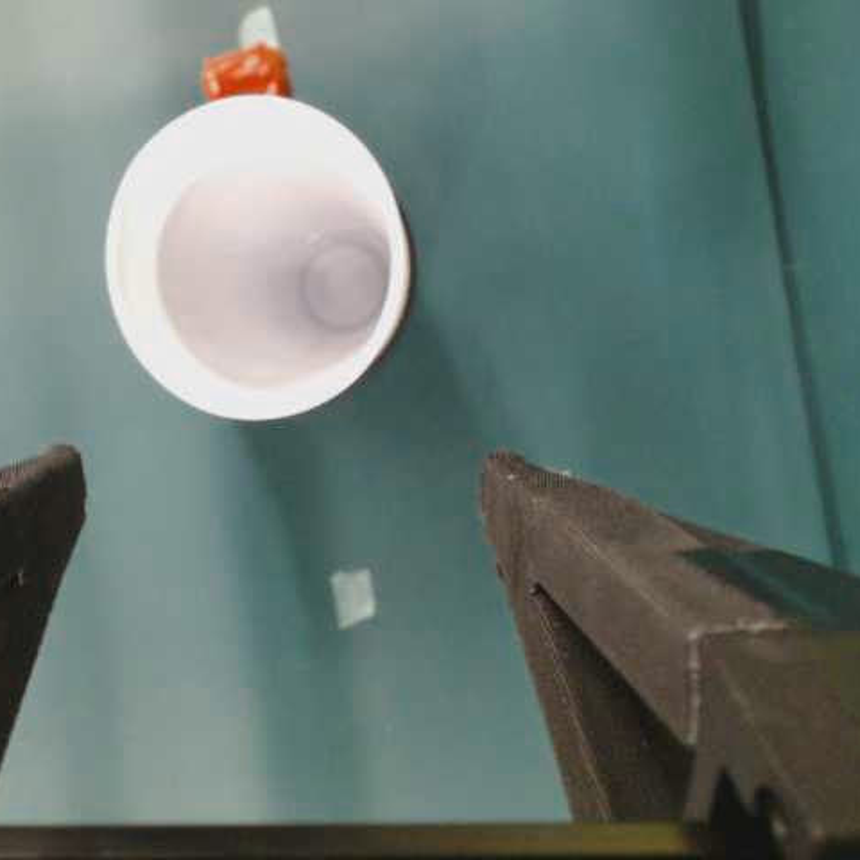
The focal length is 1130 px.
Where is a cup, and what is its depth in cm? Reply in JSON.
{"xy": [262, 251], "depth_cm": 32.1}
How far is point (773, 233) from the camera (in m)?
0.35
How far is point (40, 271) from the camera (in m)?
0.36
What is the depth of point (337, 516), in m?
0.36
